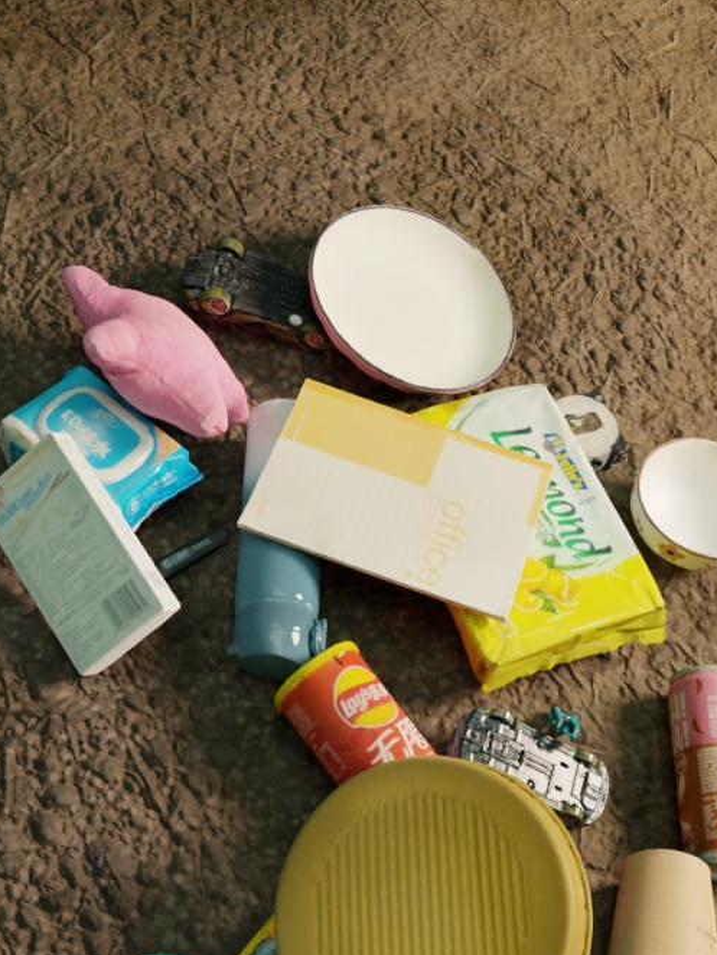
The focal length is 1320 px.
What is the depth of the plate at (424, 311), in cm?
113.7
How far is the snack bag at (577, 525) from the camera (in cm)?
103.2
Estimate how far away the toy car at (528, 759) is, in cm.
95.1
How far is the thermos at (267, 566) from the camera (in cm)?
99.8
